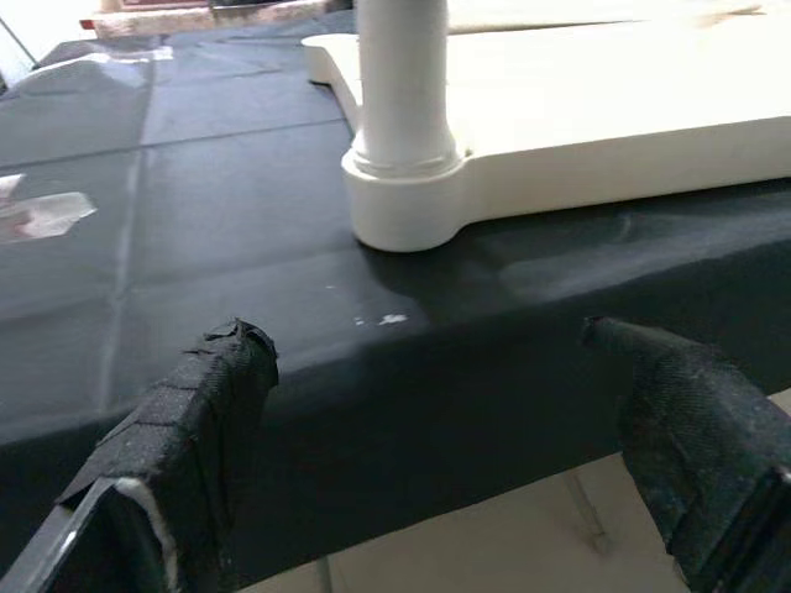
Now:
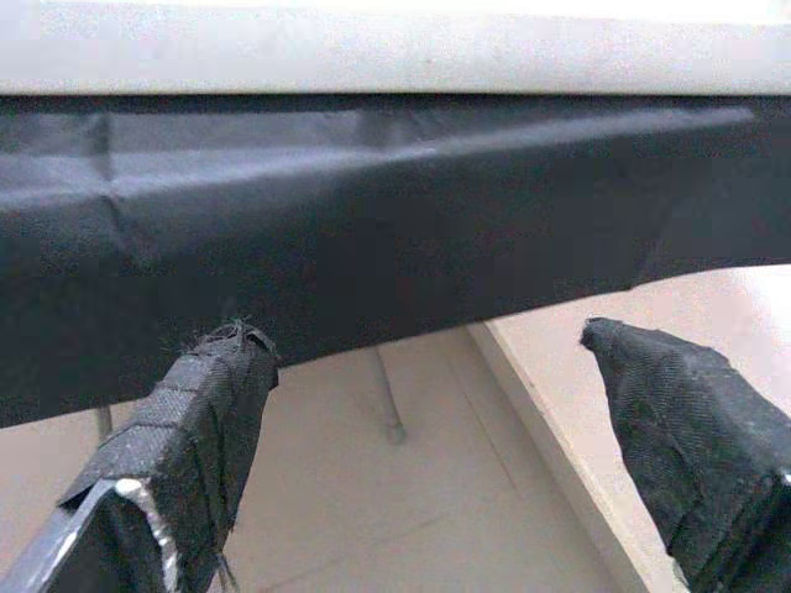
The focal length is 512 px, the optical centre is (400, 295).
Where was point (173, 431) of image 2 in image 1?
on the gripper
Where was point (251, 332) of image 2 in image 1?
on the gripper
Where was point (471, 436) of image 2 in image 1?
hidden
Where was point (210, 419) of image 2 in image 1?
on the gripper
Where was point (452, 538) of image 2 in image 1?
out of view
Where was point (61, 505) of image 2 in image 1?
on the gripper
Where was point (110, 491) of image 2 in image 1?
on the gripper
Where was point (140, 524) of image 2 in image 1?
on the gripper
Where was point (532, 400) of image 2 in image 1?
hidden
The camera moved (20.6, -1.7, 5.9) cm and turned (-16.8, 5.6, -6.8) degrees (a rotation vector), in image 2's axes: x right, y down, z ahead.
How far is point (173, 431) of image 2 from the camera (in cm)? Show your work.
Match in image 1: it moves with the camera, so can't triangulate
Estimated depth ≈ 6.6 cm
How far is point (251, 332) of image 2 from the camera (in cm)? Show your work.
Match in image 1: it moves with the camera, so can't triangulate
Estimated depth ≈ 9.4 cm
